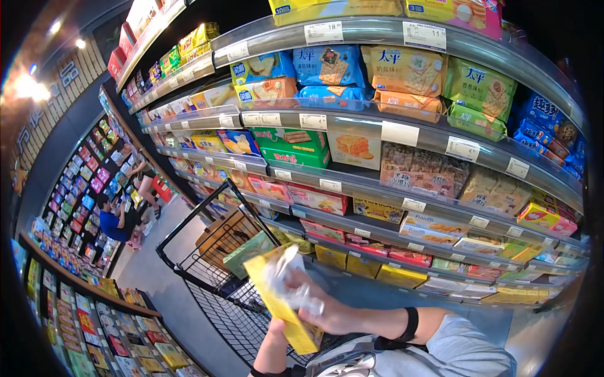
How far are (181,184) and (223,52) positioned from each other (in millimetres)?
1750

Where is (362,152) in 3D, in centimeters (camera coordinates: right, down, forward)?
(16.5, -10.9, 51.6)

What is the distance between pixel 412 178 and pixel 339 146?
0.730ft

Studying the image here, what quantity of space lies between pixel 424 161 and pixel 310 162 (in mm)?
326

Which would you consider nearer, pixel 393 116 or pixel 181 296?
pixel 393 116

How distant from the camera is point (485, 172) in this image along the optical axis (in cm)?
30.6

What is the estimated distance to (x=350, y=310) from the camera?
27.0cm

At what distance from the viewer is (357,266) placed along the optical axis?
3.951ft

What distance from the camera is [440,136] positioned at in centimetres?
29.1

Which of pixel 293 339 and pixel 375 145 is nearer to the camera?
pixel 293 339

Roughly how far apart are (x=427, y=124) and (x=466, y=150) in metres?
0.095

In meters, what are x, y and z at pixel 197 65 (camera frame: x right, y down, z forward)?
(-0.299, -0.357, 0.398)

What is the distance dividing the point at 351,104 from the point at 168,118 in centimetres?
89.4

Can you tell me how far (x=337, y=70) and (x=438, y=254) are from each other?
2.603ft

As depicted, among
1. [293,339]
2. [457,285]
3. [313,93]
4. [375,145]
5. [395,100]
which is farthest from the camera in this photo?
[457,285]

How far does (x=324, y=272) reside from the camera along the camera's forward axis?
4.712ft

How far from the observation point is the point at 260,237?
2.763ft

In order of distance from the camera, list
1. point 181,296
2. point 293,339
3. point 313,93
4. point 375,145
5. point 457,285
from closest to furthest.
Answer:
1. point 293,339
2. point 313,93
3. point 375,145
4. point 457,285
5. point 181,296

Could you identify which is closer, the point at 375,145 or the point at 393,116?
the point at 393,116

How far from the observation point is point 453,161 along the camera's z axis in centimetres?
35.4

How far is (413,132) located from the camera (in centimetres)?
31.2

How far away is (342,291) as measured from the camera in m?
1.490

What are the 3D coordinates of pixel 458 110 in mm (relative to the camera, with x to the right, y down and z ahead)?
(279, -146, 242)
